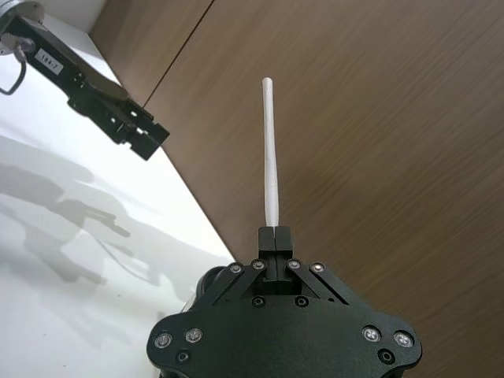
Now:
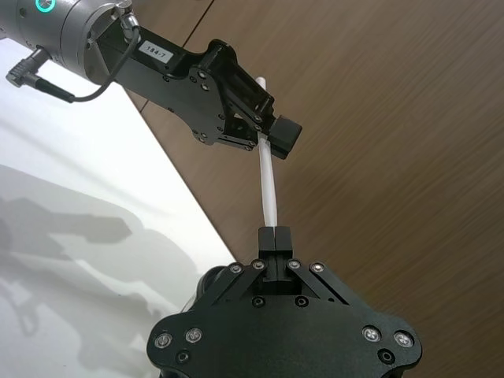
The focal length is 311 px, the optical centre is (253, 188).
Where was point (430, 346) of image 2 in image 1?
[430, 346]
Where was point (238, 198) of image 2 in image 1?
[238, 198]
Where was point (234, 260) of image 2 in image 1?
[233, 259]
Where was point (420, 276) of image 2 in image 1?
[421, 276]
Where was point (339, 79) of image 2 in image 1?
[339, 78]
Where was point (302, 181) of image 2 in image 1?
[303, 181]
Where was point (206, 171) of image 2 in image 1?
[206, 171]
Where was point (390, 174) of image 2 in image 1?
[391, 174]
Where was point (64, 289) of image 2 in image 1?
[64, 288]
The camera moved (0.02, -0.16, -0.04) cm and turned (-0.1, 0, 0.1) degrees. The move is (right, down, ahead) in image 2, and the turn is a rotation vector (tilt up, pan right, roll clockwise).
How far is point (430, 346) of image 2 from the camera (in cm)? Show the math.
Match in image 1: (430, 346)
Lens distortion: small
Without the rotation = (430, 346) rotated by (0.1, 0, -0.1) degrees = (430, 345)
Shift in y = 345 - 346 = -1 px, too small to triangulate
Estimated depth ≈ 36.0 cm
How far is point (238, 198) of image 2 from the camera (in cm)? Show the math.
Match in image 1: (238, 198)
Lens distortion: small
Without the rotation = (238, 198) rotated by (0.1, 0, -0.1) degrees = (238, 197)
Shift in y = 197 - 198 = -1 px, too small to triangulate
Estimated depth ≈ 53.5 cm
